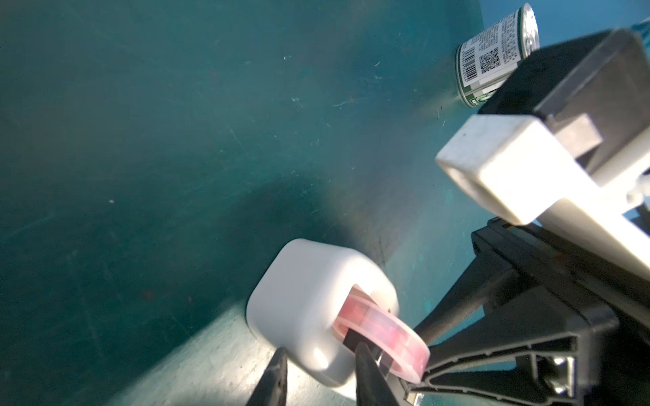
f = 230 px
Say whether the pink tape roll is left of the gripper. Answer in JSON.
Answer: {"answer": false}
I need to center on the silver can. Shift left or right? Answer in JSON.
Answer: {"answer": "right"}
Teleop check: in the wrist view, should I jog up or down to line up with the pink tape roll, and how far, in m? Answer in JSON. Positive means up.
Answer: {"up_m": 0.002}
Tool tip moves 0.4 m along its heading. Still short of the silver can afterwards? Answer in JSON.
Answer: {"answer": false}
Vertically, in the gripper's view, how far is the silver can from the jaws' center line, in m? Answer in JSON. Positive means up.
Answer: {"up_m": 0.110}
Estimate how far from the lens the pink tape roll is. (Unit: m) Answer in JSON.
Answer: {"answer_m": 0.094}
